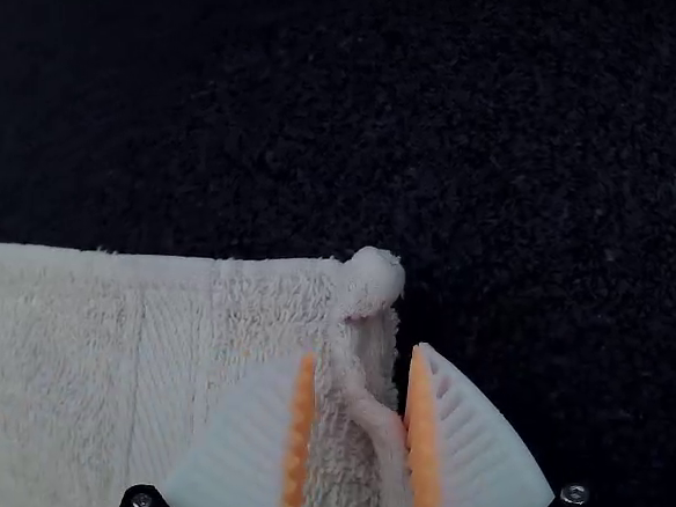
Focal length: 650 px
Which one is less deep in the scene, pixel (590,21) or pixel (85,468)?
pixel (85,468)
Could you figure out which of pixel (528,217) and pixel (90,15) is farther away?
pixel (90,15)
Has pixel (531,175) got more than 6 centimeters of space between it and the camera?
yes
